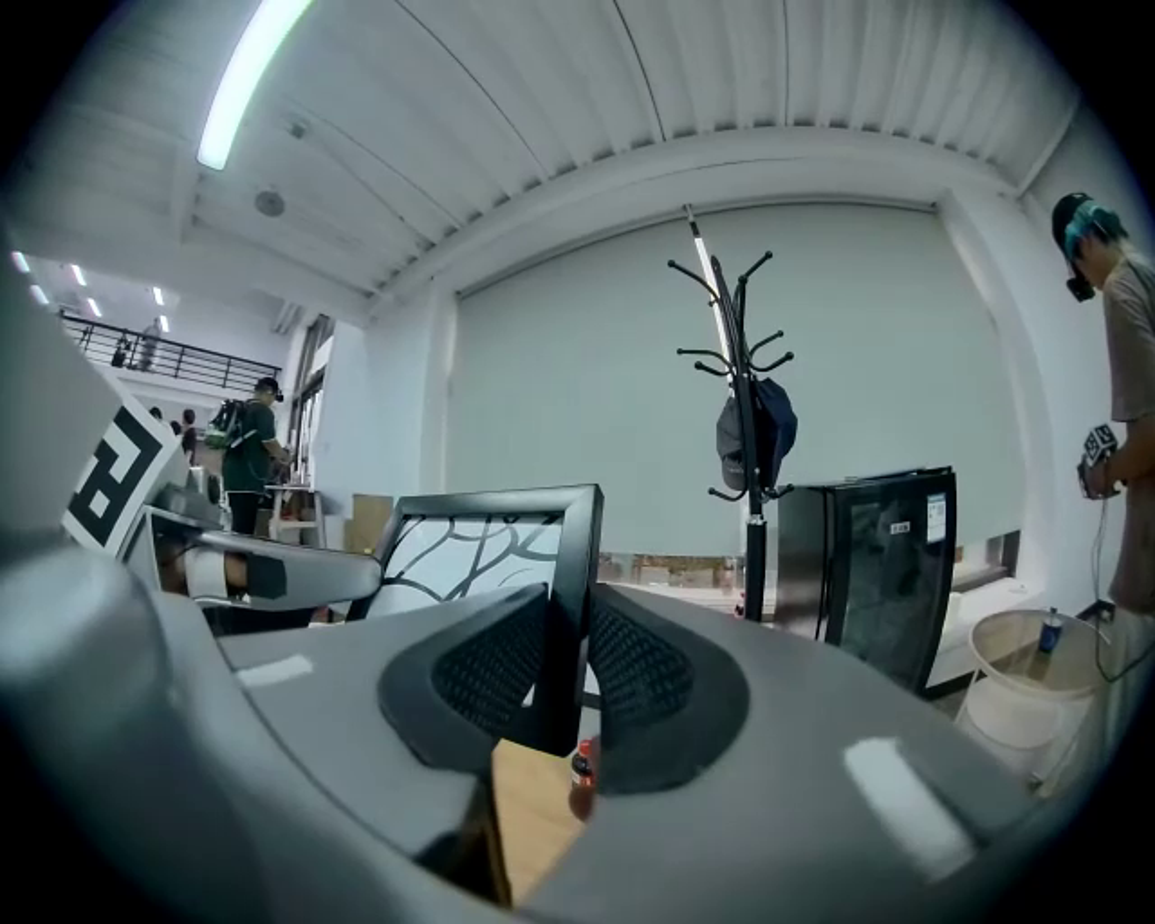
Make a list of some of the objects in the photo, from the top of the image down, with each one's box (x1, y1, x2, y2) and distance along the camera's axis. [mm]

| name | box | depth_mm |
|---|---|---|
| black coat rack | [668, 206, 794, 621] | 606 |
| cardboard box | [345, 494, 393, 554] | 1696 |

